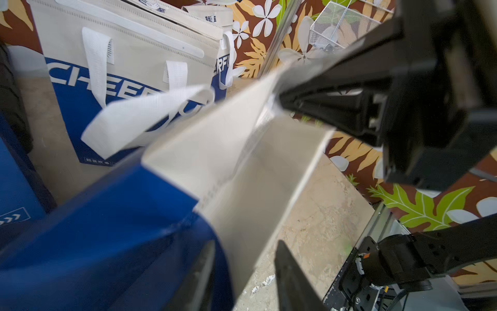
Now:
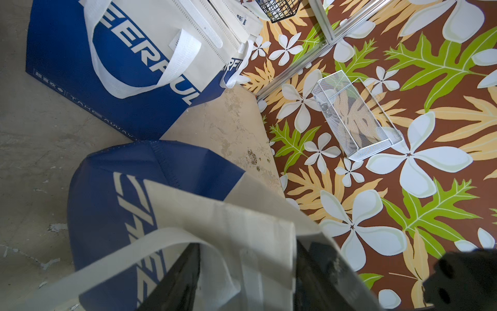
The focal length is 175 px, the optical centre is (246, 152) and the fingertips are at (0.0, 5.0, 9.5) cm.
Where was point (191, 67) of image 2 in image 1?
[188, 88]
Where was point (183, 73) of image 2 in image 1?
[185, 97]
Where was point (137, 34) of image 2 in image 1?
[136, 87]
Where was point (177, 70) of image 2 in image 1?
[178, 97]
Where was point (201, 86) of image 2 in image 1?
[203, 99]
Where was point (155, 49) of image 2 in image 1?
[154, 90]
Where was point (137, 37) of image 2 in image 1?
[137, 89]
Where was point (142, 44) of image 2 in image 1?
[143, 92]
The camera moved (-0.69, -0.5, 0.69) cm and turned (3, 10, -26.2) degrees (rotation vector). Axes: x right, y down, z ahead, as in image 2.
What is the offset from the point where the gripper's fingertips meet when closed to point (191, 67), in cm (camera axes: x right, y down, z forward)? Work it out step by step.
In image 1: (188, 88)
Lens distortion: small
Without the rotation = (188, 88) rotated by (-3, -10, 26.2) degrees = (189, 68)
Parallax in x = 189 − 191 = -2 px, too small to triangulate
Estimated depth ≈ 23.5 cm
Right of the camera ≈ -7.5 cm
Down from the camera ≈ -10.7 cm
From the fingertips = (right, down, depth) − fingertips = (-7.5, -10.7, 23.5) − (0.0, 5.0, 9.5) = (-7.5, -15.7, 14.0) cm
Would closing now pinch that exact spot? no
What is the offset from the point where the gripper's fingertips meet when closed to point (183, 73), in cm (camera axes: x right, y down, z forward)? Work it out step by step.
In image 1: (185, 97)
Lens distortion: small
Without the rotation = (185, 97) rotated by (-3, -10, 26.2) degrees = (182, 74)
Parallax in x = 182 − 183 = -1 px, too small to triangulate
Estimated depth ≈ 24.0 cm
Right of the camera ≈ -8.6 cm
Down from the camera ≈ -10.1 cm
From the fingertips = (right, down, depth) − fingertips = (-8.6, -10.1, 24.0) − (0.0, 5.0, 9.5) = (-8.6, -15.1, 14.5) cm
Would closing now pinch that exact spot? no
